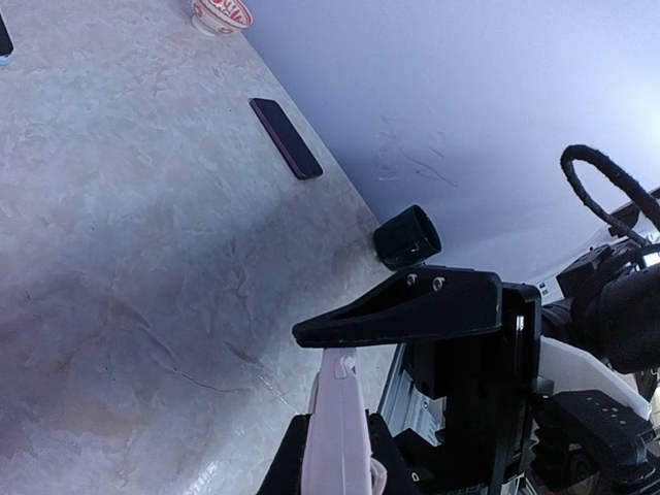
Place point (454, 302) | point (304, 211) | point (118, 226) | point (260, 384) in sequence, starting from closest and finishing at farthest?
point (454, 302) < point (118, 226) < point (260, 384) < point (304, 211)

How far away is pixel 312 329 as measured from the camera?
0.133 metres

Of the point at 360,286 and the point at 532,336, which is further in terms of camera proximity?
the point at 360,286

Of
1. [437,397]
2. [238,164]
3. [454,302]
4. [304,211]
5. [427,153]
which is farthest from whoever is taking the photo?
[427,153]

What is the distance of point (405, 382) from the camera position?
0.472m

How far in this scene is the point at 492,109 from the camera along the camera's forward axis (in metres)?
0.588

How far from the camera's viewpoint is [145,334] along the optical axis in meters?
0.226

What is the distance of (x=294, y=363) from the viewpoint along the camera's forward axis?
330 millimetres

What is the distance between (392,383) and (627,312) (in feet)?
1.124

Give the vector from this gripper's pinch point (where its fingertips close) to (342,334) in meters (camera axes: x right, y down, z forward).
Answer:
(0.003, -0.019, 0.036)

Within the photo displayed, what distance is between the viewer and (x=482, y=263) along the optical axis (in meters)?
0.714

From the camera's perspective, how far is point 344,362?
0.349 feet

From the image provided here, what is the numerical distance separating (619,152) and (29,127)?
0.852 metres

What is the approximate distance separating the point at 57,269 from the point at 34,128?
12.2cm

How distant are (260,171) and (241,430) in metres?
0.299

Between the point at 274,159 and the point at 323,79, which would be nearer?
the point at 274,159

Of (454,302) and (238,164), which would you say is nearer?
(454,302)

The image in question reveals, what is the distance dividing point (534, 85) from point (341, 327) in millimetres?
636

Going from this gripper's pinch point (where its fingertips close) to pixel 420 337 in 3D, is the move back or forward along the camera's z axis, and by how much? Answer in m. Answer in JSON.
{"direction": "forward", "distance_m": 0.037}

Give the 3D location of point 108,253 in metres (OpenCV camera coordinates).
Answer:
(-0.160, 0.003, 0.229)

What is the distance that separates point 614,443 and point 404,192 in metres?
0.665

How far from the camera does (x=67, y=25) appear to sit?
0.263m

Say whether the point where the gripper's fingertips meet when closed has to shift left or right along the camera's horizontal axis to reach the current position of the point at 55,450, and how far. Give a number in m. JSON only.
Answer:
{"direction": "left", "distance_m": 0.155}

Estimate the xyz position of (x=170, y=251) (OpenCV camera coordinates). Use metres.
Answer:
(-0.131, 0.002, 0.278)

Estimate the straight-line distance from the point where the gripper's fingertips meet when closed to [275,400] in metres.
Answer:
0.216

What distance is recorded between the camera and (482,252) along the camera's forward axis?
0.704 meters

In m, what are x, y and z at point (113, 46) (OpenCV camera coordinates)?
(-0.242, -0.225, 0.312)
